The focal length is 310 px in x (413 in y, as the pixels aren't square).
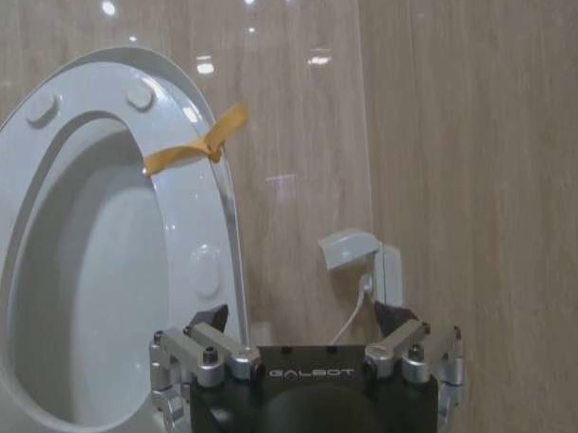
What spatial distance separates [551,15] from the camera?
0.870ft

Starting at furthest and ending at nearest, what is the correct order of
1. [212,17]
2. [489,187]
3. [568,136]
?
[212,17] > [489,187] > [568,136]

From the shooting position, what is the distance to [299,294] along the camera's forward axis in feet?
2.37

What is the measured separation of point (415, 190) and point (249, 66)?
0.45 m

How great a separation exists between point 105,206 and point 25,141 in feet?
0.36

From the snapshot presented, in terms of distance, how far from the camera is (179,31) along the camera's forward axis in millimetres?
736

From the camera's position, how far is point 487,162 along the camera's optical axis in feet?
1.16

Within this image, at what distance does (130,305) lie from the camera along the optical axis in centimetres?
44.6

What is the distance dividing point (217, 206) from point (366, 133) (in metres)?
0.48

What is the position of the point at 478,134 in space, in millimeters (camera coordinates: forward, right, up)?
(367, 231, 75)

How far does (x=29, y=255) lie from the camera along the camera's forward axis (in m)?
0.40

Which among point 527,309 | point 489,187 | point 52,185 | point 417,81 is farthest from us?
point 417,81

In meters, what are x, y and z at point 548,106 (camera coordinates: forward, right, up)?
(0.272, 0.236, 0.075)

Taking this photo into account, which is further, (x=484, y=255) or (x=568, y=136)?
(x=484, y=255)

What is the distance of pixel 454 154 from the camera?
16.42 inches

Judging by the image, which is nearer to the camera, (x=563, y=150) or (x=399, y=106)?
(x=563, y=150)

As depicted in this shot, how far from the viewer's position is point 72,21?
71.5 cm

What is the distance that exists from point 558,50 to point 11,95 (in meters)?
0.97

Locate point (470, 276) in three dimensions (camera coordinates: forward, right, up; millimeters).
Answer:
(397, 241, -60)

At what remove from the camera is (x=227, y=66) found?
0.74m

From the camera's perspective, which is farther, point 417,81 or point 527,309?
point 417,81

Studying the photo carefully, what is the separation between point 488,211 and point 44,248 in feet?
1.89

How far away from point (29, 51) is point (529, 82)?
94.6 cm
